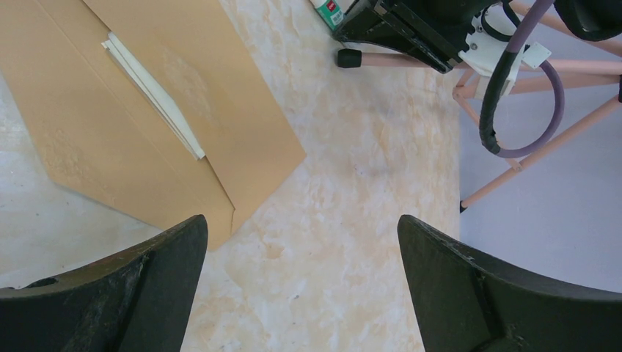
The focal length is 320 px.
Which is closer: point [360, 78], the letter at pixel [158, 98]? Return JSON.
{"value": "letter at pixel [158, 98]"}
the depth at the envelope at pixel [94, 147] in inches? Return JSON.
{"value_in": 7.7}
Would you say point [173, 331] is behind point [262, 44], depth-wise, from the camera's view? Return JSON.
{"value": false}
What distance separates point [464, 207] from the camera in inches? Return JSON.
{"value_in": 23.0}
